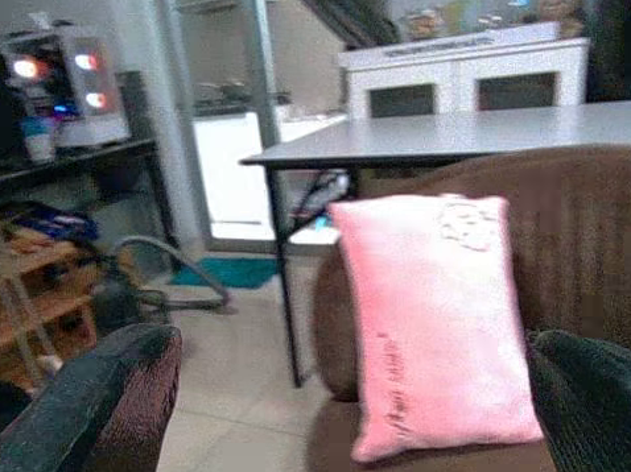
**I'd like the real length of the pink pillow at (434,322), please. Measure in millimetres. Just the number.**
368

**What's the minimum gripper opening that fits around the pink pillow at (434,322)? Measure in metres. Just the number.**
0.235

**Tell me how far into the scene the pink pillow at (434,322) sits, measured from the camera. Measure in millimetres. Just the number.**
739

